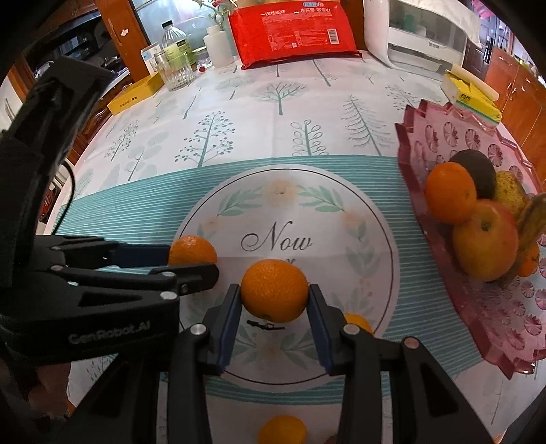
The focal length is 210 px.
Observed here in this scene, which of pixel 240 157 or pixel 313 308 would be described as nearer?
pixel 313 308

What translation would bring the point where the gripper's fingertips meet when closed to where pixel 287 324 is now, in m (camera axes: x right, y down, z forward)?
(0.009, 0.029, 0.014)

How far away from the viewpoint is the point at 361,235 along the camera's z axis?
0.164 metres

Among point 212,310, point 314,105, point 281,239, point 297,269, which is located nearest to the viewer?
point 212,310

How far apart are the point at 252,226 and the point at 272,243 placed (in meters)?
0.025

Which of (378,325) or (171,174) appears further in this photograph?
(171,174)

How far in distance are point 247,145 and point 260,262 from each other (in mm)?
167

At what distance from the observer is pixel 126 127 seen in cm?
34.6

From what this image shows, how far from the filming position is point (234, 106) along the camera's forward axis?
281 mm

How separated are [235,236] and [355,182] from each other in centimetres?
12.4

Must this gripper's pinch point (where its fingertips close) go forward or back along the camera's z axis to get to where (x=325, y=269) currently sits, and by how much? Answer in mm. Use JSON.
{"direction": "forward", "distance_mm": 27}

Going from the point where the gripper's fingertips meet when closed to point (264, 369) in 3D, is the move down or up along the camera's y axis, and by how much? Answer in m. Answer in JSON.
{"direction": "down", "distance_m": 0.061}

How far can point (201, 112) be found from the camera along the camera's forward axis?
11.50 inches

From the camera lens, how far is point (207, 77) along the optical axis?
383 mm

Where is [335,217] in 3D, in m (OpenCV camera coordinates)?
(0.053, -0.015, 0.174)

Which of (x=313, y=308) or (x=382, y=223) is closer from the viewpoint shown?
(x=313, y=308)

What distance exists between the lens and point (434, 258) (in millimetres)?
83

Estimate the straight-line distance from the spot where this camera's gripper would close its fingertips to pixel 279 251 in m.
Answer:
0.046

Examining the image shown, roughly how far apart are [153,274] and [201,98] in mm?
367

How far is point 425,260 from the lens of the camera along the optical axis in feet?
0.475

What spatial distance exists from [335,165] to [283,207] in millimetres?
73

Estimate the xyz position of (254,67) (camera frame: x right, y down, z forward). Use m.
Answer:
(-0.044, -0.377, 0.358)

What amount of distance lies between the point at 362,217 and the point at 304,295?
0.099m

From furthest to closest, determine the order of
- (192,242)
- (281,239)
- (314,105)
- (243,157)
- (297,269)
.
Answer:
(314,105) → (243,157) → (281,239) → (192,242) → (297,269)

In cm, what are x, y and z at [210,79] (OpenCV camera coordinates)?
(-14.5, -35.9, 36.8)

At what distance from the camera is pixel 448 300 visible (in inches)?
4.93

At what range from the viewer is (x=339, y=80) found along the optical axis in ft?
0.947
